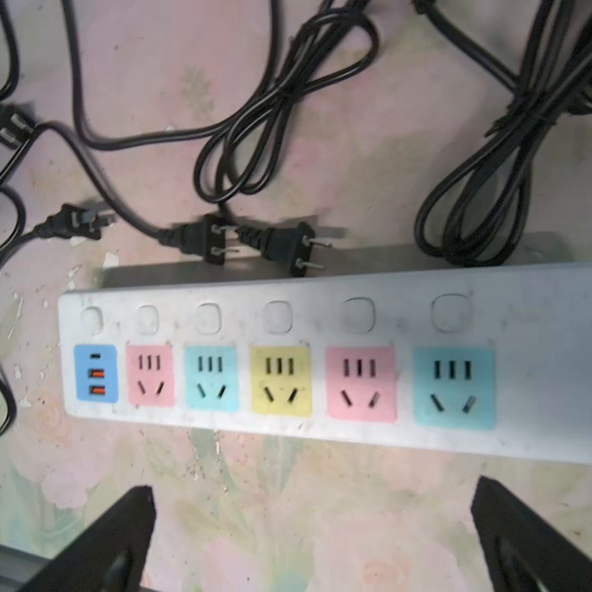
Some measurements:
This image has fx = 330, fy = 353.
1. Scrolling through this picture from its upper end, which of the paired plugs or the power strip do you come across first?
the paired plugs
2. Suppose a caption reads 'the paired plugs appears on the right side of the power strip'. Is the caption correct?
no
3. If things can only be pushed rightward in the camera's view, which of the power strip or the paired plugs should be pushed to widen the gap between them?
the power strip
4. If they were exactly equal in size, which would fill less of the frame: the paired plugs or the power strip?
the paired plugs
